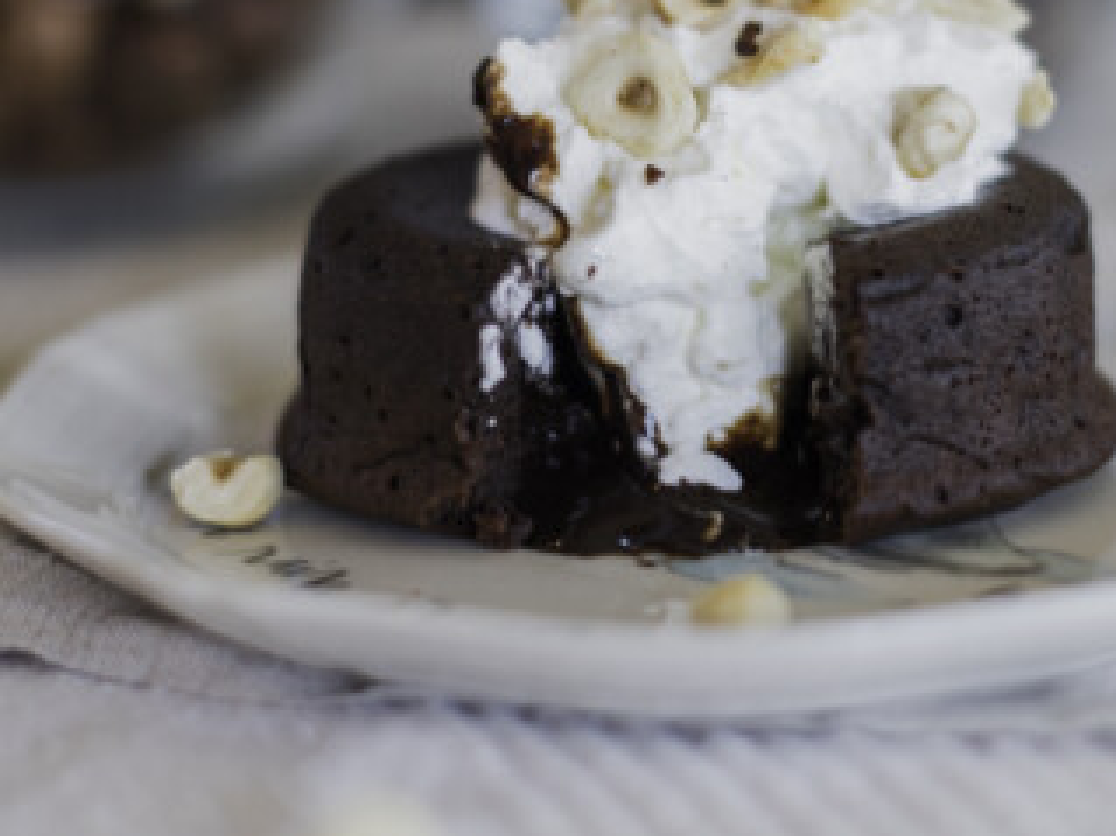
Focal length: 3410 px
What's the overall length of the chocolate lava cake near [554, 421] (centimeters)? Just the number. 7.7
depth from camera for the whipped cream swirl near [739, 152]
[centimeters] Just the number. 32.8
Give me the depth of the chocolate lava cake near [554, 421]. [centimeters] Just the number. 33.5
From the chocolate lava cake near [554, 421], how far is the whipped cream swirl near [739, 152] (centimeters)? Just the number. 3.3
